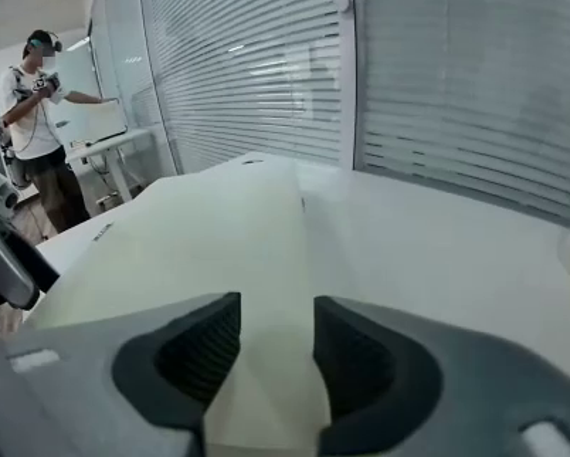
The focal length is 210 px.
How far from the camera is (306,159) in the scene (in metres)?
0.56

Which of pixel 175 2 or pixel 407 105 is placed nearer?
pixel 407 105

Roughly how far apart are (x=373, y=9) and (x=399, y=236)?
0.42 meters

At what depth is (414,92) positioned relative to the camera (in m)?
0.32

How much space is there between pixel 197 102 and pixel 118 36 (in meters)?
1.37

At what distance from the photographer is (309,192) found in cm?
41.1

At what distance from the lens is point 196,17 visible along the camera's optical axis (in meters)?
0.51

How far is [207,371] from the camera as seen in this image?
89mm

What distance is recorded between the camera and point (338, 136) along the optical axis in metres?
0.47

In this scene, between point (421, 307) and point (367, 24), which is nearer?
point (421, 307)

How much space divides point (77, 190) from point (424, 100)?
180.2 centimetres

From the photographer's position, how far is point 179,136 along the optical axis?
39.89 inches

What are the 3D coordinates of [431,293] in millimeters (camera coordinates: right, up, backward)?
(162, -76, -216)

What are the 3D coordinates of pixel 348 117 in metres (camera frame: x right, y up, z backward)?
(0.139, 0.233, -0.409)

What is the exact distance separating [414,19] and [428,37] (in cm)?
4.3

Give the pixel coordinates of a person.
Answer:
(43, 124)

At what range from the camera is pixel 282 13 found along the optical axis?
359 millimetres
